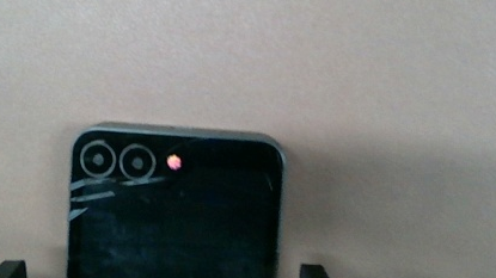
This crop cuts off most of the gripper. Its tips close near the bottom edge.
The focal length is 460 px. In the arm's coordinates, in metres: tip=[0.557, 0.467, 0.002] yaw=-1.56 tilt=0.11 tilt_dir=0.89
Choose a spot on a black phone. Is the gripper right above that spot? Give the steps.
Black phone: at (170, 248)
Where the gripper would land: (167, 274)
Offset right in the picture: about 0.002 m
Offset up in the picture: about 0.011 m
Picture right, in the arm's axes = (cos(yaw), sin(yaw)) = (cos(-1.56), sin(-1.56)) = (0.011, -1.000)
Picture up, in the arm's axes = (-sin(yaw), cos(yaw)) = (1.000, 0.011)
Move = offset right * picture right + offset up * picture up = 0.002 * (0.011, -1.000) + 0.011 * (1.000, 0.011) = (0.011, -0.002) m
New position = tip + move = (0.557, 0.467) + (0.011, -0.002) = (0.568, 0.465) m
Length of the move = sqrt(0.011^2 + (-0.002)^2) = 0.011 m
Lined up (within 0.02 m)? 0.011 < 0.02, so yes
